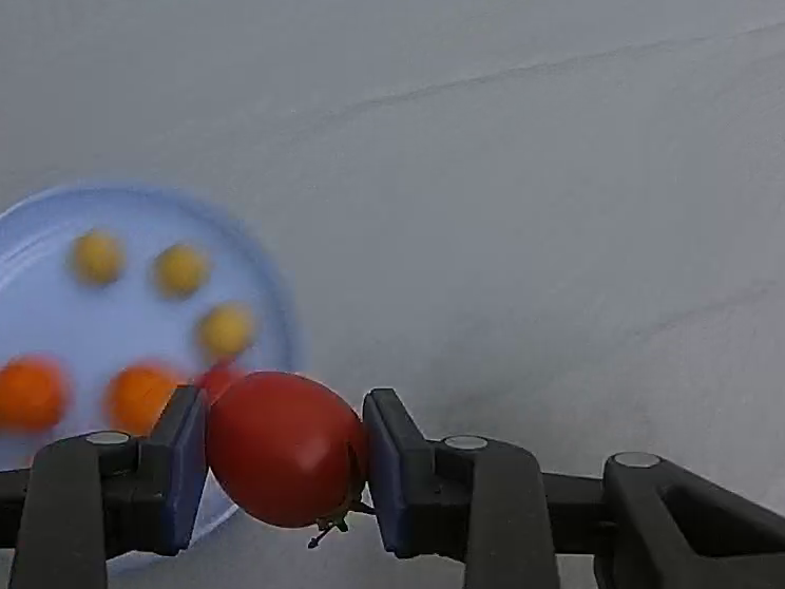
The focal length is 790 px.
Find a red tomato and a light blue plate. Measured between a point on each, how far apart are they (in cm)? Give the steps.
Red tomato: pixel (286, 445), depth ≈ 13.1 cm
Light blue plate: pixel (4, 299), depth ≈ 39.0 cm
Gap across the image ≈ 14.9 cm
Depth gap = 39.0 - 13.1 = 25.9 cm
Straight-line distance = √(gap across the image² + depth gap²) = √(14.9² + 25.9²) = 29.9 cm
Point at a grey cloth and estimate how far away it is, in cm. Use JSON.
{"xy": [578, 146], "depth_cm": 44.6}
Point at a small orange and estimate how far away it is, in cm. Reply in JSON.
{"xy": [27, 388], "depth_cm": 34.2}
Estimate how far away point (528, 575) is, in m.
0.069
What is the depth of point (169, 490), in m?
0.102
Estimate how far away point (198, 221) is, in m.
0.399
